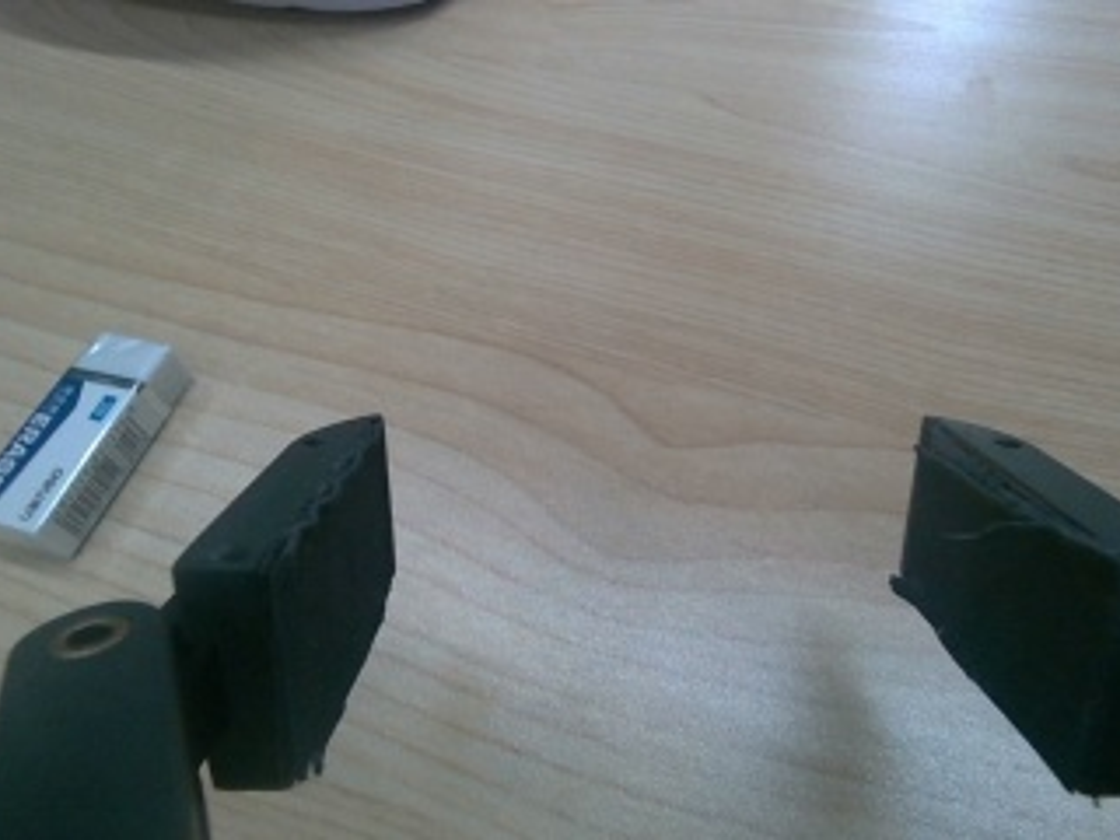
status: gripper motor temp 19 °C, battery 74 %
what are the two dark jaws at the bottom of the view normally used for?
gripping and holding objects
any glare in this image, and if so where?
Yes, there's a bright patch of glare on the table at the top right.
The small eraser at <75, 439> width? A rough figure will do. Reply in plain English.
Close to 22 millimetres.
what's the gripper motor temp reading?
19 °C
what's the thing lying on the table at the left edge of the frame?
an eraser in a printed sleeve
